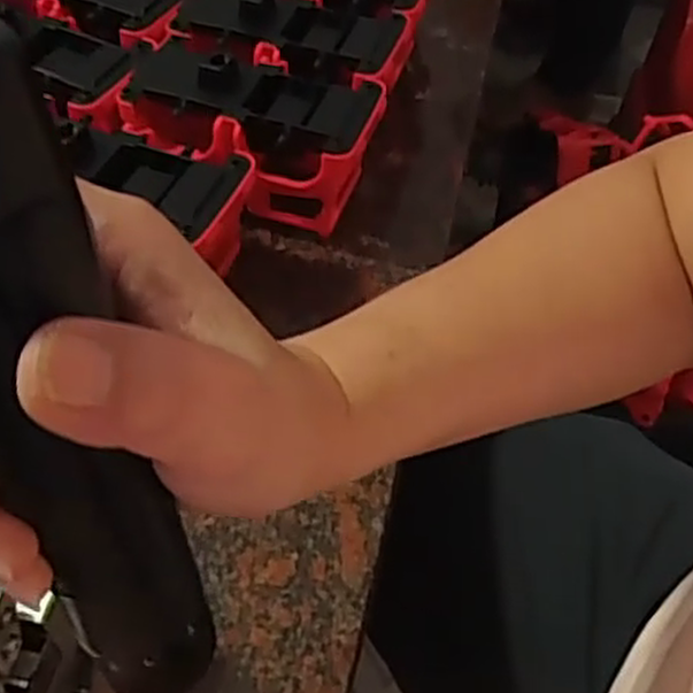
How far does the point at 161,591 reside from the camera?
0.781 feet

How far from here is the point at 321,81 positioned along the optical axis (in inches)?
21.88

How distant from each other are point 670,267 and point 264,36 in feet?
1.155

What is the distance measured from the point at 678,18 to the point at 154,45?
1284mm

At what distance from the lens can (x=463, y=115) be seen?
26.59 inches

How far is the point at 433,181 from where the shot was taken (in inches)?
24.34

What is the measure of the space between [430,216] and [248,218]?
0.407 ft

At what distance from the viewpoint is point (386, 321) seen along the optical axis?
0.266 metres

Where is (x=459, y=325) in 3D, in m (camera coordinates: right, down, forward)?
(0.035, -0.007, 0.273)

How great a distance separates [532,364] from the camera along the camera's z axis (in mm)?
294

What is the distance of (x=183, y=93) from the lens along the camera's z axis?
52.7 centimetres

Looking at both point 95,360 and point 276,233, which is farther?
point 276,233

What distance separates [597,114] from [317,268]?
1.302m

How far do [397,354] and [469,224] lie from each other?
1.346 meters

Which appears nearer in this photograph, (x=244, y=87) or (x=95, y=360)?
(x=95, y=360)

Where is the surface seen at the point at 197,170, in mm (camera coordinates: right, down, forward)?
(-84, -100, 493)

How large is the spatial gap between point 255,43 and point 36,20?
0.476ft

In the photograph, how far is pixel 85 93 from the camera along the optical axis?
0.531 metres

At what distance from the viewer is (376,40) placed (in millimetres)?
584

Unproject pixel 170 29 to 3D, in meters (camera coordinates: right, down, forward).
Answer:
(-0.116, -0.210, 0.568)
